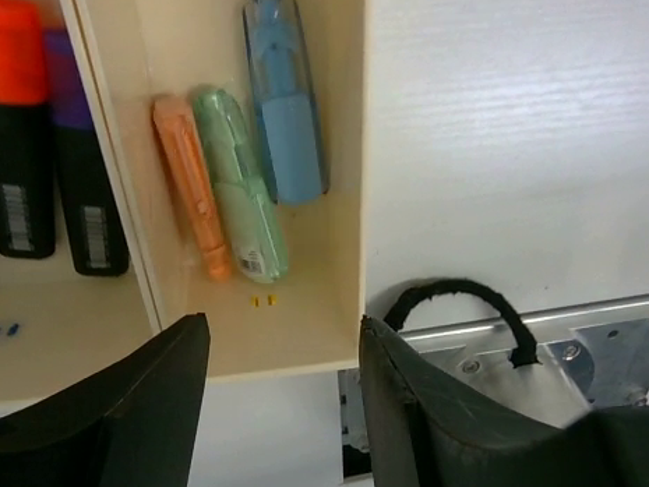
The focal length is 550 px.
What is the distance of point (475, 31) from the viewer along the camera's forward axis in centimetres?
22.4

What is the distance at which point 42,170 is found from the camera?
0.685 feet

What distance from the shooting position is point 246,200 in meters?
0.231

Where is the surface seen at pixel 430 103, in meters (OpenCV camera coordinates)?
(0.045, -0.060, 0.238)

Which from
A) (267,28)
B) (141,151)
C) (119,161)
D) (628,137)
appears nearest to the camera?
(119,161)

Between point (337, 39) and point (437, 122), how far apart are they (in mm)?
76

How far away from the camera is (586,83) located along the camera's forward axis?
24.4 cm

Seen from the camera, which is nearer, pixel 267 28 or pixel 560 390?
pixel 267 28

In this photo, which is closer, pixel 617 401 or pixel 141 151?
pixel 141 151

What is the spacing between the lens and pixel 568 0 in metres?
0.223

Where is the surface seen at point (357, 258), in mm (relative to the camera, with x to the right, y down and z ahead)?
(11, 5, 189)

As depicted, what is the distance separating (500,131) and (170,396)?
0.644 ft

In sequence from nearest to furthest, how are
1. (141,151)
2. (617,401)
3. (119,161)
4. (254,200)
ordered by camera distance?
(119,161) < (141,151) < (254,200) < (617,401)

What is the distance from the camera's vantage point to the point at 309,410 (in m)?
0.327

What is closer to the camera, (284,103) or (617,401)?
(284,103)

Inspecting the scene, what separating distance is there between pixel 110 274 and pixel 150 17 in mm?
109

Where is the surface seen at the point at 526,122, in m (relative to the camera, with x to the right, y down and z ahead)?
(0.091, -0.054, 0.249)

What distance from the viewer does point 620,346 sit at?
319mm

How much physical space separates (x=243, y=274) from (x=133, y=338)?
0.188 feet

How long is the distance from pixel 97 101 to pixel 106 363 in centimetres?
11.1

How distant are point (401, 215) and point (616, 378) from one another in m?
0.176

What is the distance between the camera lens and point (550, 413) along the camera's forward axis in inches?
11.11

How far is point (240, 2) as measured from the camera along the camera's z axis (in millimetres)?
202
